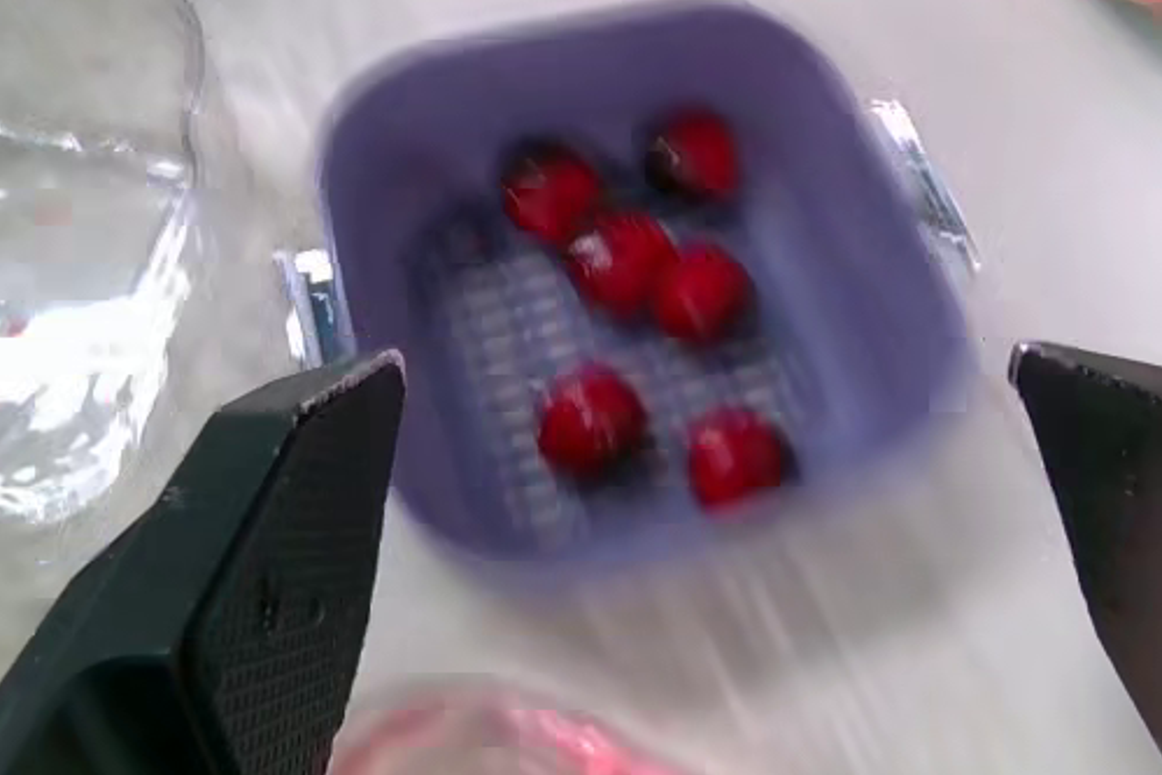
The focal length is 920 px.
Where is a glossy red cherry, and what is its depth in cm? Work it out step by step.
Position in the image: (592, 417)
Edge pixels: (538, 446), (638, 396)
Size in pixels = sqrt((638 - 538)**2 + (446 - 396)**2) = 112 px
Real size ~ 3.1 cm
Depth = focal length * real size / size in pixels = 920 * 3.1 / 112 = 25.5 cm
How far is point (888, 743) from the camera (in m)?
0.24
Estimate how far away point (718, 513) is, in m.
0.25
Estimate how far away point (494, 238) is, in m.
0.28
